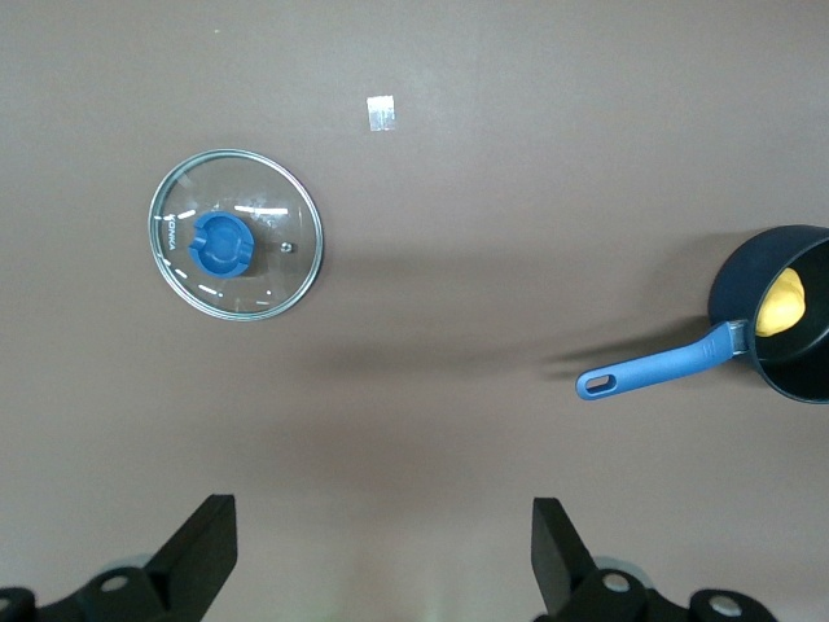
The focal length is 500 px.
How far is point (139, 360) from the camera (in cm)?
53.9
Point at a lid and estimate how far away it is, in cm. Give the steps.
Pixel: (236, 233)
Edges: (150, 235), (320, 235)
Size in the image = 320 − 150 = 170 px
Real size ≈ 16.8 cm
Distance = focal length × real size ÷ size in the image = 500 × 16.8 ÷ 170 = 49.4 cm
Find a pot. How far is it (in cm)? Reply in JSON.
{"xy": [793, 376], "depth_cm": 52.9}
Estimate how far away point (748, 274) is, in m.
0.485
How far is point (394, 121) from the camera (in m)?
0.475
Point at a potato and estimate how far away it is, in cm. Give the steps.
Pixel: (784, 305)
Edges: (769, 335), (798, 276)
Size in the image = √((798 − 769)² + (335 − 276)²) = 66 px
Real size ≈ 6.6 cm
Distance = focal length × real size ÷ size in the image = 500 × 6.6 ÷ 66 = 50.0 cm
